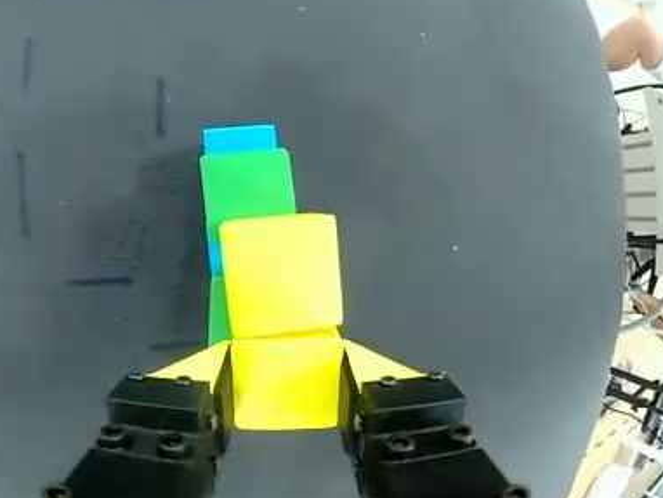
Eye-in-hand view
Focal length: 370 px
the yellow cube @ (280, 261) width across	3 cm
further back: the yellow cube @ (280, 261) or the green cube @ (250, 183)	the green cube
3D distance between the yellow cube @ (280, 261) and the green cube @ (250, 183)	4 cm
